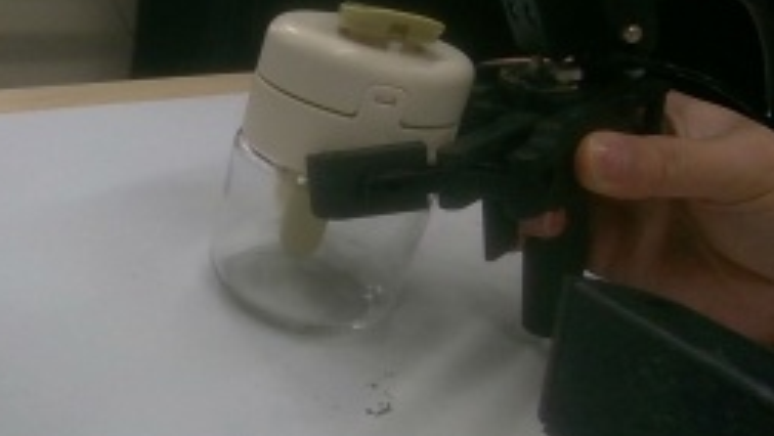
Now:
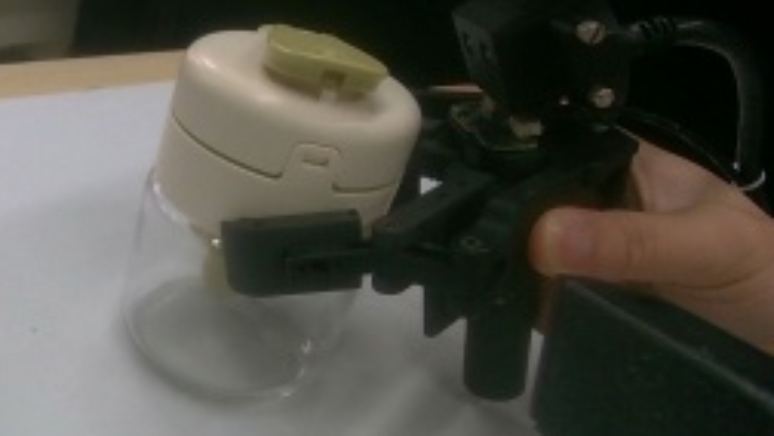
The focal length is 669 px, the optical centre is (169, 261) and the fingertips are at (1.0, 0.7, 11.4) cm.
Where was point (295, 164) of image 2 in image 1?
[368, 104]
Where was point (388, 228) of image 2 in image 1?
[451, 150]
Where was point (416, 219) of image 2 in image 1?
[474, 143]
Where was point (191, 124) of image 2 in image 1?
[278, 78]
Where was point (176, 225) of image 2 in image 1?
[265, 171]
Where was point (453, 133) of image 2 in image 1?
[502, 90]
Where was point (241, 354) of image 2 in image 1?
[319, 296]
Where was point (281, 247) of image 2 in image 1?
[359, 171]
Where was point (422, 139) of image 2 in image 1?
[476, 94]
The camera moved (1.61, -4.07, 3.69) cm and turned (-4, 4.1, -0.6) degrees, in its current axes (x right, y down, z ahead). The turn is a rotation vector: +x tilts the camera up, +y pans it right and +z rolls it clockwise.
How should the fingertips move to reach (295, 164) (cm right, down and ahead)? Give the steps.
Same point in image 1: (368, 104)
Lens distortion: small
Without the rotation = (368, 104) rotated by (4, -4.1, 0.6) degrees = (322, 59)
Parallax in y = 59 - 164 = -105 px
Pixels from centre = 59 - 261 = -202 px
Depth = (focal length * move down - pixels from centre * move ahead) / parallax = (669 * (-4.07) - (-202) * 3.69) / (-105) = (-2722.83 - (-745.38)) / (-105) = -1977.45 / (-105) = 18.8 cm
Right of the camera = (x - centre x) * depth / focal length = (295 - 169) * 18.8 / 669 = 3.5 cm
Down from the camera = (y - centre y) * depth / focal length = (164 - 261) * 18.8 / 669 = -2.7 cm
Offset = (right, down, depth) - fingertips = (3.5, -2.7, 18.8) - (1.0, 0.7, 11.4) = (2.5, -3.4, 7.4) cm
If I closed now, would that point be between the fingertips? no
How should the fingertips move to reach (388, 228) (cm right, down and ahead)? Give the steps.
Same point in image 1: (451, 150)
Lens distortion: small
Without the rotation = (451, 150) rotated by (4, -4.1, 0.6) degrees = (401, 108)
Parallax in y = 108 - 228 = -120 px
Pixels from centre = 108 - 261 = -153 px
Depth = (focal length * move down - pixels from centre * move ahead) / parallax = (669 * (-4.07) - (-153) * 3.69) / (-120) = (-2722.83 - (-564.57)) / (-120) = -2158.26 / (-120) = 18.0 cm
Right of the camera = (x - centre x) * depth / focal length = (388 - 169) * 18.0 / 669 = 5.9 cm
Down from the camera = (y - centre y) * depth / focal length = (228 - 261) * 18.0 / 669 = -0.9 cm
Offset = (right, down, depth) - fingertips = (5.9, -0.9, 18.0) - (1.0, 0.7, 11.4) = (4.9, -1.6, 6.6) cm
If I closed now, would that point be between the fingertips? no
